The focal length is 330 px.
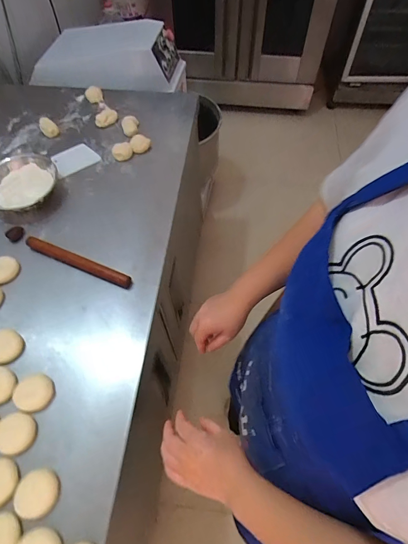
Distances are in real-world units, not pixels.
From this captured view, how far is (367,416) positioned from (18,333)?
682mm

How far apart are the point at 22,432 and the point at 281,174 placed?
6.695ft

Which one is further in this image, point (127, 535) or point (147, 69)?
point (147, 69)

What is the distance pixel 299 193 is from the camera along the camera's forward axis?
223.5 centimetres

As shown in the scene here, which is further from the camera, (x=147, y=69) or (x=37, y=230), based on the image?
(x=147, y=69)

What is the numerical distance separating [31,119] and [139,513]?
129.3 centimetres

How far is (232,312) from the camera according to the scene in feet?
1.887

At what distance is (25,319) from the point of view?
706 millimetres

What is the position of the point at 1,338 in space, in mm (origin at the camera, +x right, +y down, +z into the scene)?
(-415, 136, 677)

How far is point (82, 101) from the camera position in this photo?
1.085 m

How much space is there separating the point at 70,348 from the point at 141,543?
75.8 centimetres

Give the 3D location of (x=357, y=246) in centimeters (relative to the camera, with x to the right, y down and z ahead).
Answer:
(12.5, -2.1, 27.0)

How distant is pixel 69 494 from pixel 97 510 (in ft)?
0.175

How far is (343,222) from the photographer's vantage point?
0.287 meters

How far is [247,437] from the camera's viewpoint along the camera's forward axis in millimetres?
504

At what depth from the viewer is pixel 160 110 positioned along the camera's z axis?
1037 mm

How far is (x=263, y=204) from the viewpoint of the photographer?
7.028 ft

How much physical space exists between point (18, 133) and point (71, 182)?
0.298m

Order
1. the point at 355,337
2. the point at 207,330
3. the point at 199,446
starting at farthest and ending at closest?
1. the point at 207,330
2. the point at 199,446
3. the point at 355,337

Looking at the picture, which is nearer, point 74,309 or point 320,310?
point 320,310

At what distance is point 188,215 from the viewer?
1750 millimetres

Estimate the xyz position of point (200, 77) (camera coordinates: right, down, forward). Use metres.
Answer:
(-0.019, -1.217, 2.067)

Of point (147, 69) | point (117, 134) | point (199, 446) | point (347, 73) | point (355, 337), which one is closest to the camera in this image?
point (355, 337)
